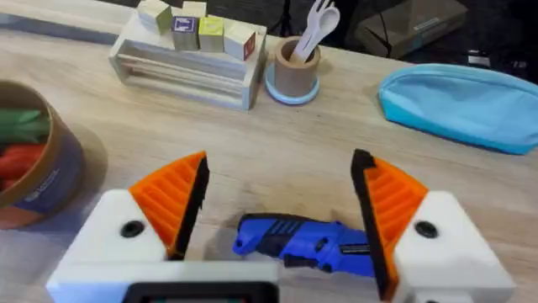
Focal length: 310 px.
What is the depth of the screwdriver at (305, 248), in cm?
31.7
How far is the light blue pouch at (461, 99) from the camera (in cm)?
42.2
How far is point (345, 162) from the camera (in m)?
0.404
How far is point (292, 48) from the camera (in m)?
0.412
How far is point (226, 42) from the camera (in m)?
0.387
